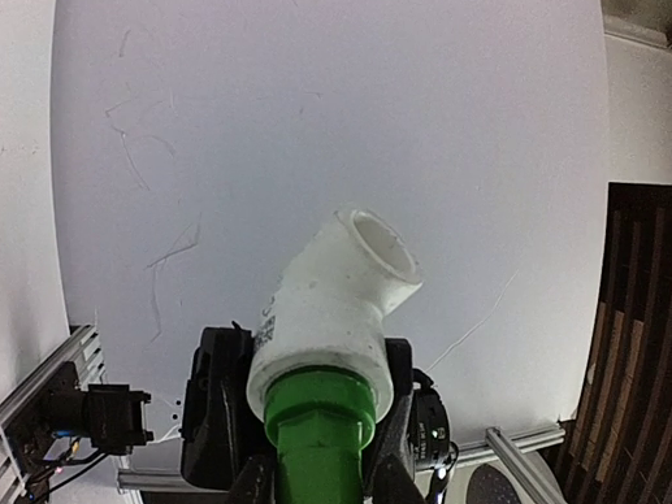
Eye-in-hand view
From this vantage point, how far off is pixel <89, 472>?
About 22.3 inches from the camera.
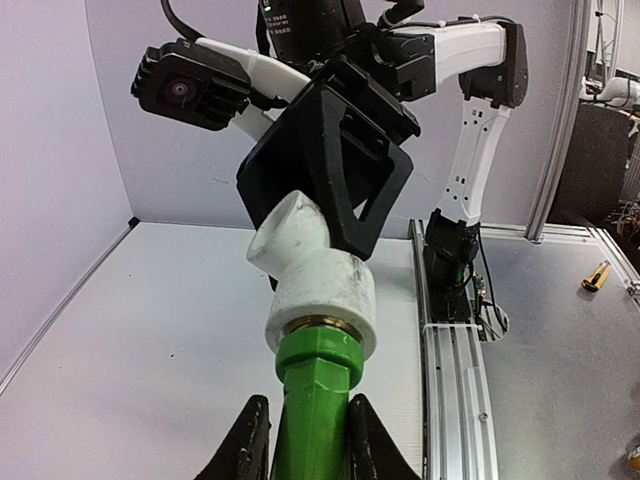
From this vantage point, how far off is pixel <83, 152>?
About 26.2 inches from the camera.
